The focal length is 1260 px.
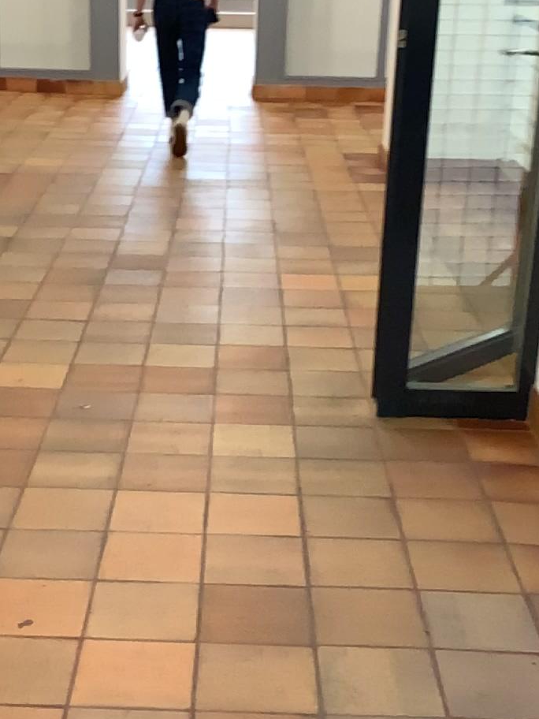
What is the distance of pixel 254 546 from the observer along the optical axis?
10.4ft

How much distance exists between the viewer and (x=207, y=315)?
16.0 ft

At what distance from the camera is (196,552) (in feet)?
10.2

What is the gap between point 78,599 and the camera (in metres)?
2.87

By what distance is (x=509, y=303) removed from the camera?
473 centimetres

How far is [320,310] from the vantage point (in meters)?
4.98

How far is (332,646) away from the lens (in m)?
2.74
